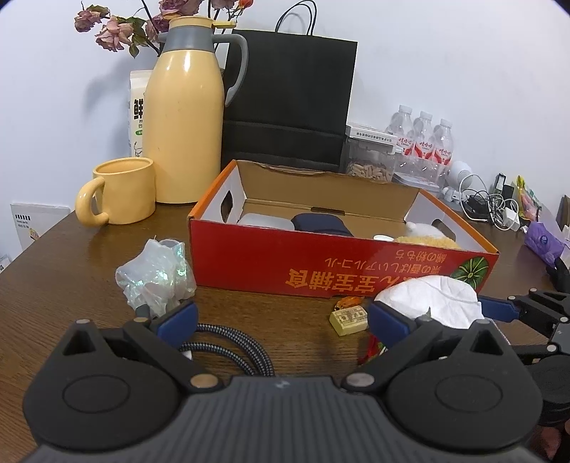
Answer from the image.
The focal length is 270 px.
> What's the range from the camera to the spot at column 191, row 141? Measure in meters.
I'd say 0.369 m.
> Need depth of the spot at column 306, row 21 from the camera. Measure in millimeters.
It's about 466 mm away.
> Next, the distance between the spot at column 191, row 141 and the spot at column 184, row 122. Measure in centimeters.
roughly 3.3 cm
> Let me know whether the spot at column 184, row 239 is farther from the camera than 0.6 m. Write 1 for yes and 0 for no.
0
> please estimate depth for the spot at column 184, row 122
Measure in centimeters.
It's about 34.9 cm away.
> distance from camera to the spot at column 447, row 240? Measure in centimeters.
Depth: 26.5 cm.
